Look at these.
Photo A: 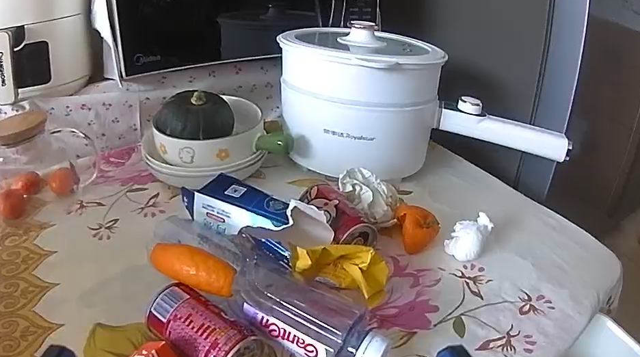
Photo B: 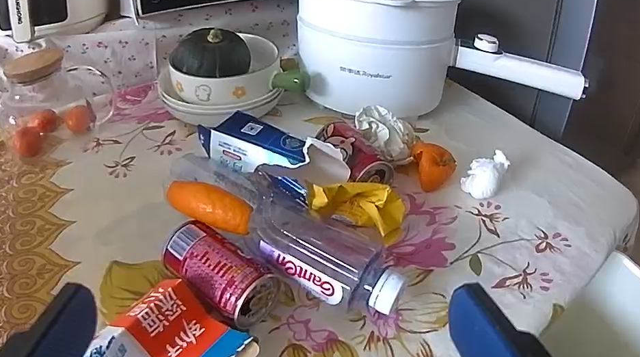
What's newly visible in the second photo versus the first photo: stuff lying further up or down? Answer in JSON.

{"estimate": "down"}

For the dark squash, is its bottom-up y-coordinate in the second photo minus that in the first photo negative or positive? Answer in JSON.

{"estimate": "positive"}

